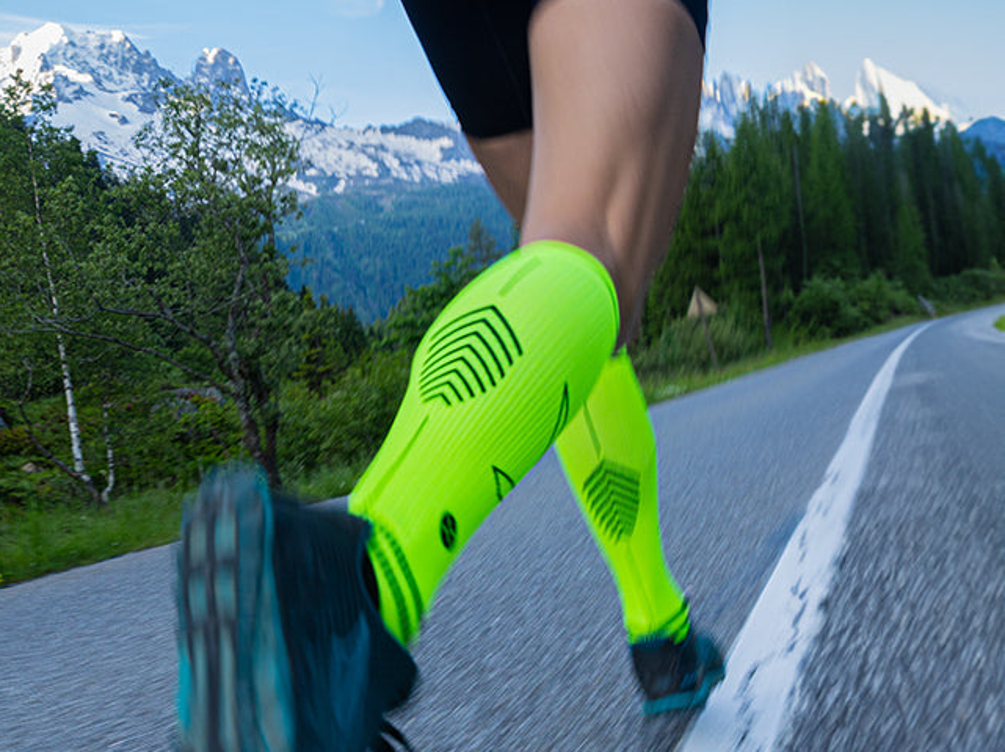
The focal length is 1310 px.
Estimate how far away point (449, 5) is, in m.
0.958
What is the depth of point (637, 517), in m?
0.970
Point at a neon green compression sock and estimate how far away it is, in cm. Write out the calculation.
Position in the image: (480, 412)
Endpoints: (383, 616), (577, 249)
Apparent size = √((577 − 383)² + (616 − 249)²) = 415 px
Real size ≈ 29.0 cm
Distance = focal length × real size / apparent size = 1310 × 29.0 / 415 = 91.5 cm
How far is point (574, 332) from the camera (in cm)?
92.0
